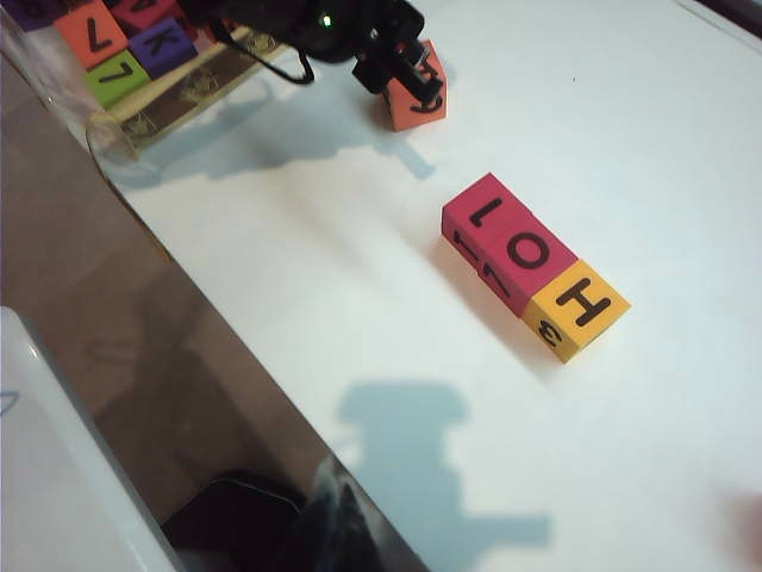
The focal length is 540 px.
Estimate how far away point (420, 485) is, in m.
0.401
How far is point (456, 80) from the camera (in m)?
0.540
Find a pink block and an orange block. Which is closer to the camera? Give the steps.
Pink block: at (478, 217), depth ≈ 40.6 cm
Orange block: at (408, 113), depth ≈ 50.4 cm
Depths: 40.6 < 50.4
Closer: pink block
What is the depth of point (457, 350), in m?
0.436
